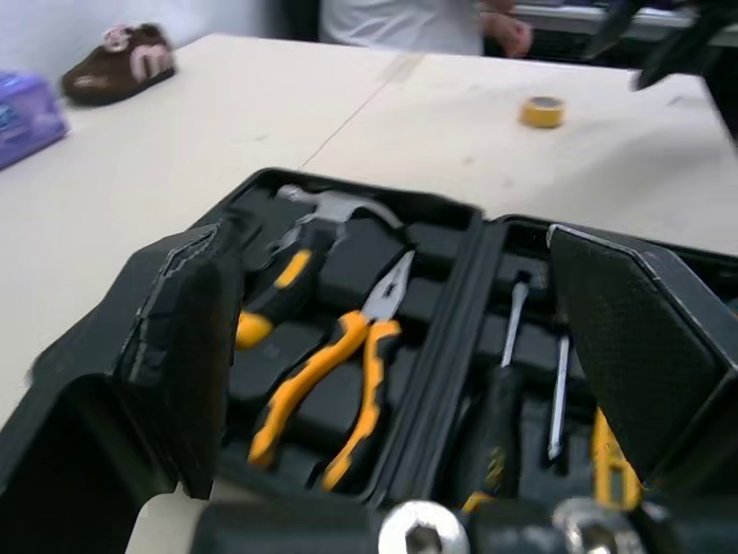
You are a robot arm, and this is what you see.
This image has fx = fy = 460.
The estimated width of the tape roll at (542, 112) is 4.4 cm.
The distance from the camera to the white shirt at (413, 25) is 88.5 cm.
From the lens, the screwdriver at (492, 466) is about 18.7 cm away.
